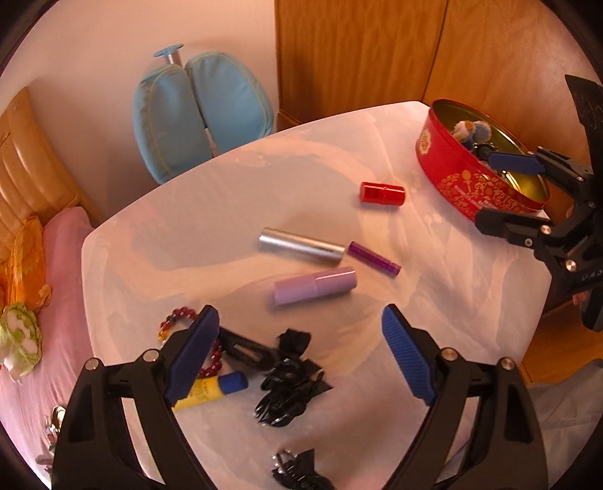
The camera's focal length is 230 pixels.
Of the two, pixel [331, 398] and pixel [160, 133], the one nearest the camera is pixel [331, 398].
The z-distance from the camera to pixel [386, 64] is 47 cm.
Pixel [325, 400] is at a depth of 17 cm.
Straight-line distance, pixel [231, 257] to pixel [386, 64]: 66 cm.
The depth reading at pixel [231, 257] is 24 cm.
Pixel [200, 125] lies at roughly 59 cm from the camera.
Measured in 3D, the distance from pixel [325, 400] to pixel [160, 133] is 69 cm.
